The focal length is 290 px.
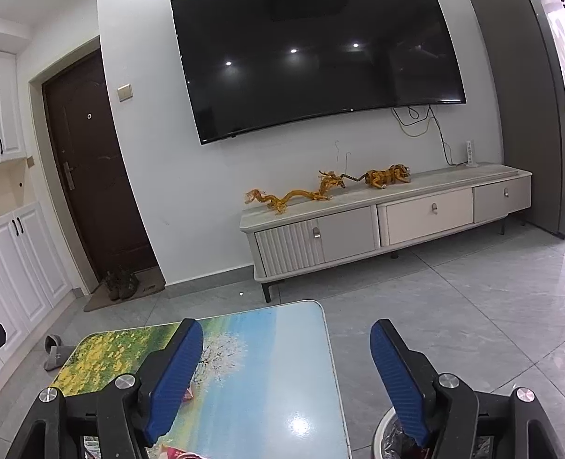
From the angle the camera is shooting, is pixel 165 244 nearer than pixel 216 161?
No

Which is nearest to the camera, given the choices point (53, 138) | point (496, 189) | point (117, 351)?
point (117, 351)

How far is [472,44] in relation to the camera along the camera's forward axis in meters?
1.322

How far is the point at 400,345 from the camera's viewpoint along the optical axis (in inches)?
3.52

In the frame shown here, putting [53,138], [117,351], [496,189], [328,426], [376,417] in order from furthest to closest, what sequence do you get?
[53,138], [496,189], [376,417], [117,351], [328,426]

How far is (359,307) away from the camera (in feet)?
3.899

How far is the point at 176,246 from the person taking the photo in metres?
1.600

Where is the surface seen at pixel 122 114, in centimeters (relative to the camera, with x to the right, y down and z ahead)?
(-89.2, -65.7, 134.4)

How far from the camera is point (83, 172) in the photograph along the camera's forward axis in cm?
198.3

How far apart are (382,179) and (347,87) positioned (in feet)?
1.681

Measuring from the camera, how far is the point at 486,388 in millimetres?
610

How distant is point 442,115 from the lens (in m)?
1.466

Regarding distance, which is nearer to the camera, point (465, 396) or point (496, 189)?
point (465, 396)

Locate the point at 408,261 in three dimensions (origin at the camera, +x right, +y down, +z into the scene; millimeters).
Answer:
(672, 164, 1435)

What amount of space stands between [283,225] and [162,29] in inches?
50.56

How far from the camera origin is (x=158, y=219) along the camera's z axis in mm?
1543

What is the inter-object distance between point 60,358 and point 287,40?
6.801 feet

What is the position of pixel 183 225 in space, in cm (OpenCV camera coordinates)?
(-55.5, -3.0, 156.3)

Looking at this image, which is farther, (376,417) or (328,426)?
(376,417)

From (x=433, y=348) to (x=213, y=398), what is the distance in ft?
2.700

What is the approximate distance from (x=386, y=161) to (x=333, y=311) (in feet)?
2.919

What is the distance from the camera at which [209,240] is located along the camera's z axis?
1603 millimetres

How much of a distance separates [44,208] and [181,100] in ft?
5.193
